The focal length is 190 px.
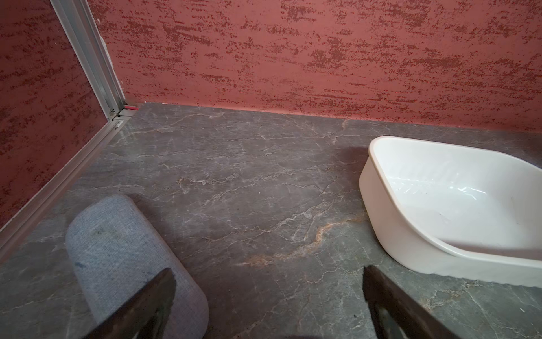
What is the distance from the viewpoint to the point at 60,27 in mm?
297

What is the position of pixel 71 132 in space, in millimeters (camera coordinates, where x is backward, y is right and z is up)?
(-326, -339, 57)

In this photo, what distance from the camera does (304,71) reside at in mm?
389

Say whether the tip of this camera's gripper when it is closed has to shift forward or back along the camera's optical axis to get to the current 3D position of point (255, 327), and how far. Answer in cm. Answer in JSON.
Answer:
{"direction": "forward", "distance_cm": 6.4}

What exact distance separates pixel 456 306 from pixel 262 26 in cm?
43.9

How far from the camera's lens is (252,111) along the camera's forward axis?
410 millimetres

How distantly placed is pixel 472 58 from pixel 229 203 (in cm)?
54.8

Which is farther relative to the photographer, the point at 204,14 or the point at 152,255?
the point at 204,14

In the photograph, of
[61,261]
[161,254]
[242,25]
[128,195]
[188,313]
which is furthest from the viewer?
[242,25]

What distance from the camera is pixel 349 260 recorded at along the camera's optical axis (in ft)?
0.681

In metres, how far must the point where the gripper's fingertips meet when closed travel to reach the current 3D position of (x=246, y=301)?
0.101

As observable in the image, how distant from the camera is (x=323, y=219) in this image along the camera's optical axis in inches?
9.47

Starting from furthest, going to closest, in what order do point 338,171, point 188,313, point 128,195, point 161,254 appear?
point 338,171 → point 128,195 → point 161,254 → point 188,313

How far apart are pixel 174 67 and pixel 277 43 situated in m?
0.206

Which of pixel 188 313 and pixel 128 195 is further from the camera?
pixel 128 195

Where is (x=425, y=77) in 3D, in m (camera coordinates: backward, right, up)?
(-0.407, 0.336, 0.182)

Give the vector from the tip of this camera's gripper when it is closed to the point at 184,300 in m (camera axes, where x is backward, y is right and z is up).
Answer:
(-0.043, -0.062, -0.040)

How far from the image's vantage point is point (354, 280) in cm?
19.5

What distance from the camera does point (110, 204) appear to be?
18.4cm

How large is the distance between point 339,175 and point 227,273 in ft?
0.678

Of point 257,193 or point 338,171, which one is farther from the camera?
point 338,171

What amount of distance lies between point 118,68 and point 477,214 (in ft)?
2.136

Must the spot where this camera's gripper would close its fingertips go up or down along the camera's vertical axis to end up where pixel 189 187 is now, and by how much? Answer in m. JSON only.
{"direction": "up", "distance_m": 0.027}

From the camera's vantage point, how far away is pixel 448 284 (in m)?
0.203

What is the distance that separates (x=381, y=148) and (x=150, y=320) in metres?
0.295

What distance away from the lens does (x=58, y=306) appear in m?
0.154

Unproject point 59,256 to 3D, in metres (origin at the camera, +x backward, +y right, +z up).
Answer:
(-0.179, -0.197, -0.078)
